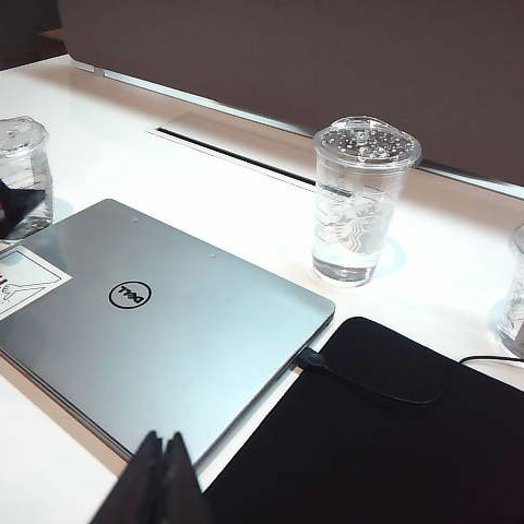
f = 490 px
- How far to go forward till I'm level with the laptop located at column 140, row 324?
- About 28.4 centimeters
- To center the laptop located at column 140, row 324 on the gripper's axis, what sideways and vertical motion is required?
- 6.3 centimeters left, 19.9 centimeters down
